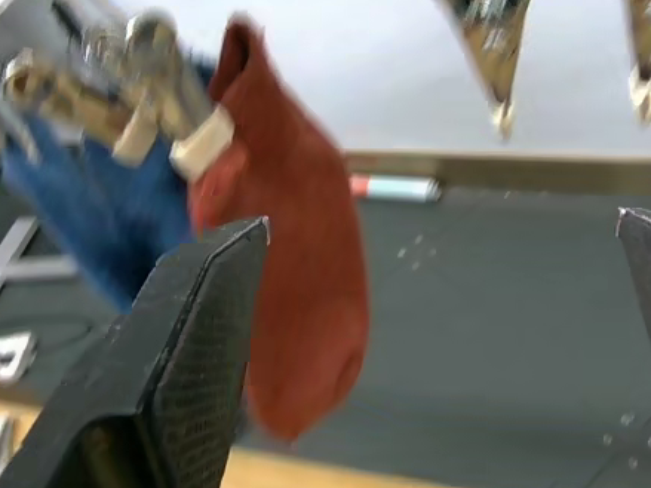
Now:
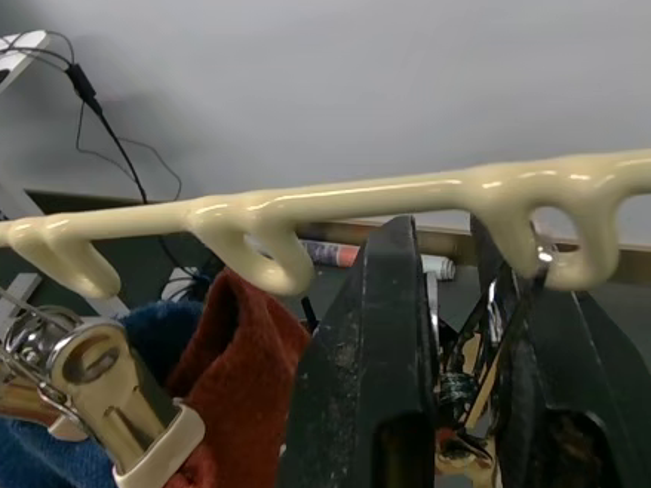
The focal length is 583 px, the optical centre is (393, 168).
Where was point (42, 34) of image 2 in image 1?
out of view
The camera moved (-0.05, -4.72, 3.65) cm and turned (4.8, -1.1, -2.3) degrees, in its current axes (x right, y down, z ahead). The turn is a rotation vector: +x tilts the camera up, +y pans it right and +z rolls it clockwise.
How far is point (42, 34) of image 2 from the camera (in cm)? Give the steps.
Same point in image 1: out of view, so can't triangulate
Depth: about 93.2 cm
